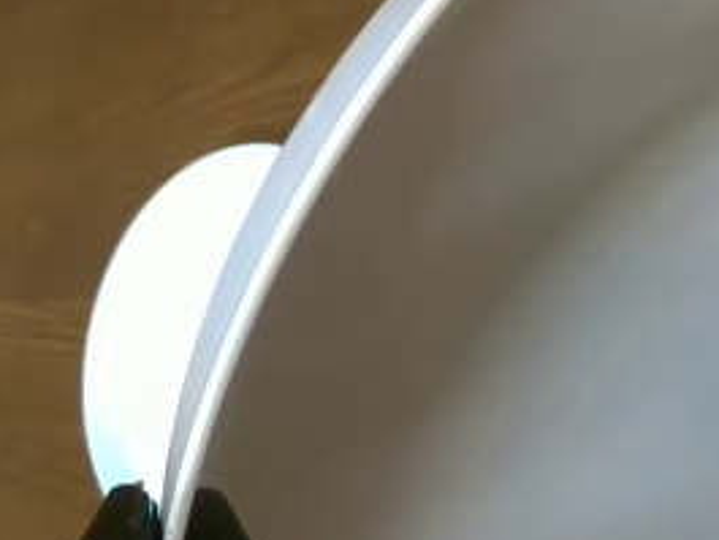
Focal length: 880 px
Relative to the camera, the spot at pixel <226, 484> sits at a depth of 105 millimetres.
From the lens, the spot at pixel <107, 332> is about 432 millimetres away.
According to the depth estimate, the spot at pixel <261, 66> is 430 millimetres from the camera.
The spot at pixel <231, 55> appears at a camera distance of 446 millimetres.
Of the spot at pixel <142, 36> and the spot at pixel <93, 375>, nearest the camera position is the spot at pixel <93, 375>.
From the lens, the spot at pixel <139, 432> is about 409 millimetres away.
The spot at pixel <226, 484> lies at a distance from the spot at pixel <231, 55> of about 371 millimetres.
